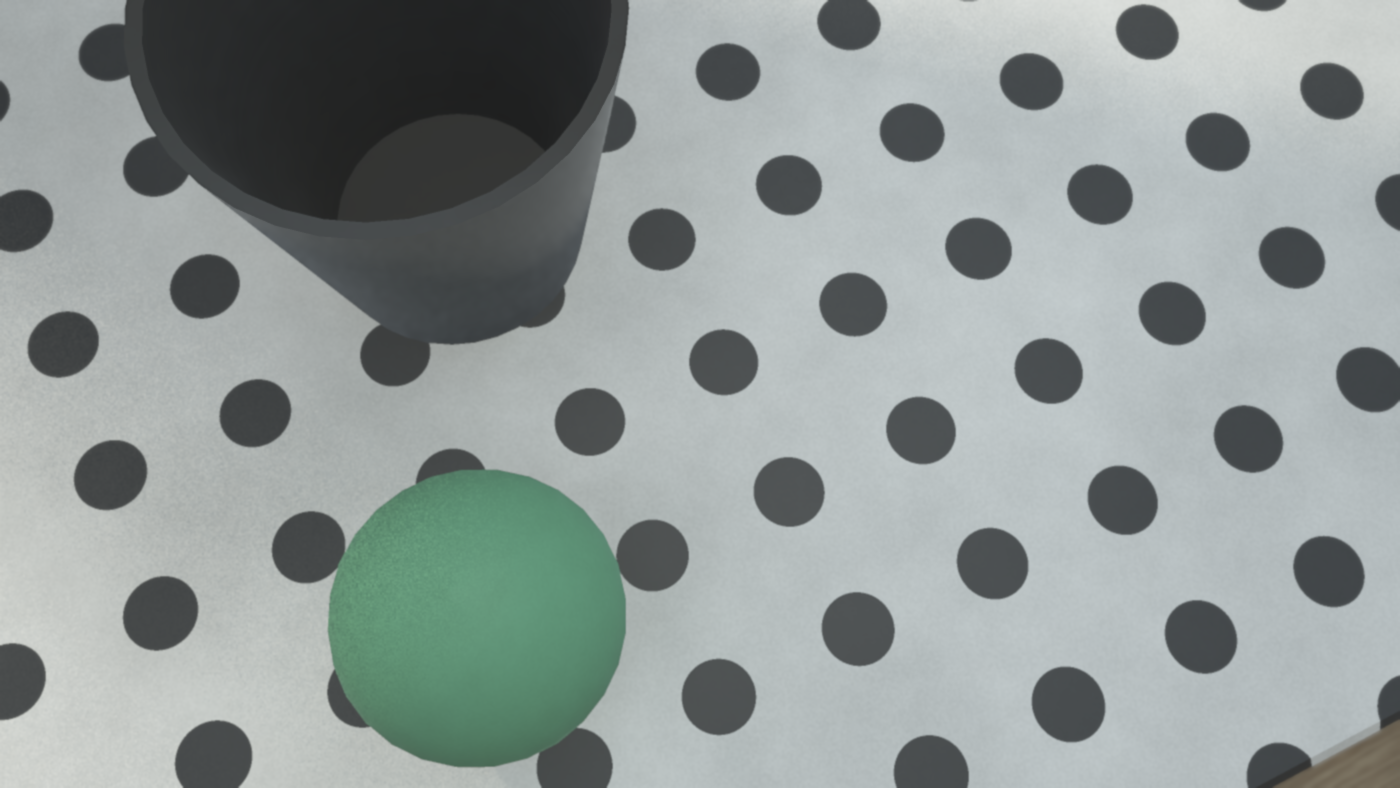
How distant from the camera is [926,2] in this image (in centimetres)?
33.1

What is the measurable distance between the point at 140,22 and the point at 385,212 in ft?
0.29

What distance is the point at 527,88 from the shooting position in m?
0.30

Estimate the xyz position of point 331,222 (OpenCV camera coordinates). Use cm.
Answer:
(-5.9, -2.8, 21.3)

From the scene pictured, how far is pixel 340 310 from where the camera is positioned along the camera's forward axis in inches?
11.93

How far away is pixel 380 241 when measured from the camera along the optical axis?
0.701 ft

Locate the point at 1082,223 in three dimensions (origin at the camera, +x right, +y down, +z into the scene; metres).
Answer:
(0.091, -0.040, 0.314)

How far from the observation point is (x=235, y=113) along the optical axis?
0.26 metres

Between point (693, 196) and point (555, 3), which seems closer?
point (555, 3)

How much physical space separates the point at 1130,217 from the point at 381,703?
0.20 metres

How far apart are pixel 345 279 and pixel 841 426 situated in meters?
0.12

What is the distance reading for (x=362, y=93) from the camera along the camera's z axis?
295 millimetres

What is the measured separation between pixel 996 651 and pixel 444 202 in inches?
6.29

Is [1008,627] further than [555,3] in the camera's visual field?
Yes

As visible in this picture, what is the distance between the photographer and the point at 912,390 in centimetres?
30.1

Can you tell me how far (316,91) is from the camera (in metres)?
0.28

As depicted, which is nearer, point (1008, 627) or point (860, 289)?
point (1008, 627)
